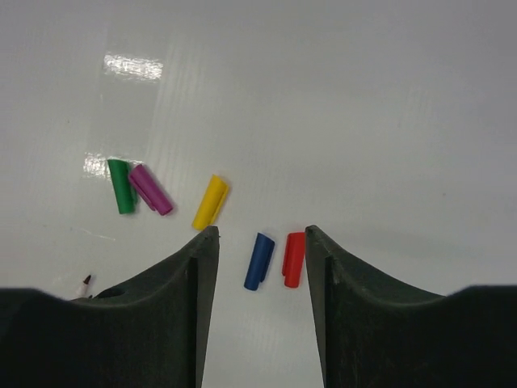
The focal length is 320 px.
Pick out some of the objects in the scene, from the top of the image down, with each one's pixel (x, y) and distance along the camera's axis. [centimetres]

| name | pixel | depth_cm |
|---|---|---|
| purple marker cap | [140, 178] | 23.3 |
| yellow marker cap | [217, 190] | 23.1 |
| green marker cap | [126, 197] | 23.5 |
| red marker cap | [295, 250] | 22.8 |
| blue marker cap | [261, 258] | 23.0 |

